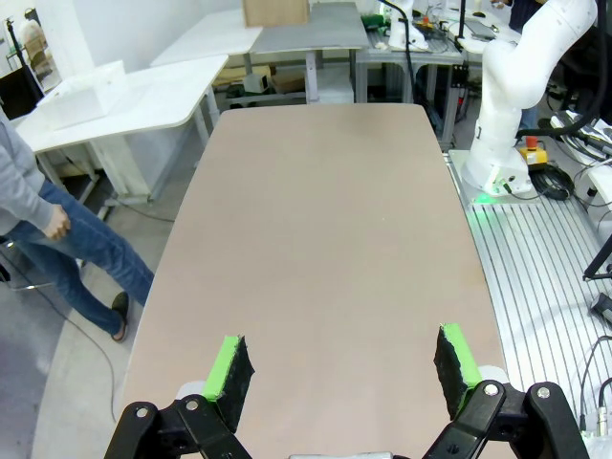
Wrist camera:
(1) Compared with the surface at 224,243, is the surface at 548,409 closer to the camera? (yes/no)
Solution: Yes.
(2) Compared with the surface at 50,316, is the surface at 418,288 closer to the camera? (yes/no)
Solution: Yes.
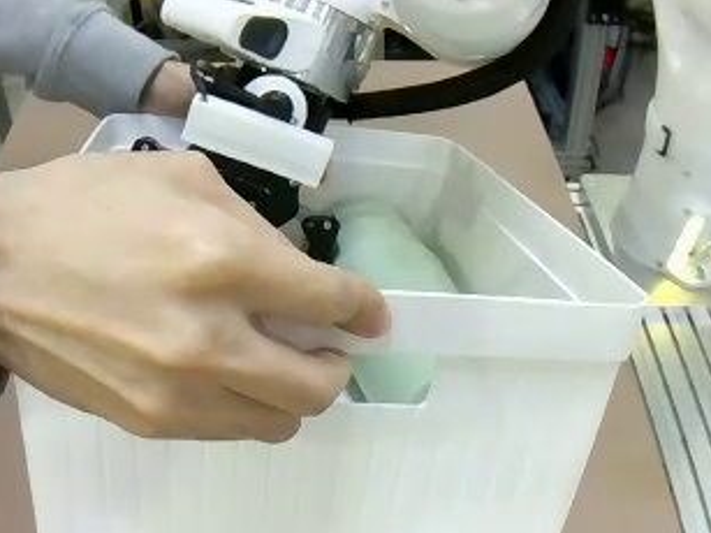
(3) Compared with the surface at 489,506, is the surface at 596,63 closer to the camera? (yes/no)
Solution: No.
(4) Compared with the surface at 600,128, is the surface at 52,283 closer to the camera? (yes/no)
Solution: Yes.
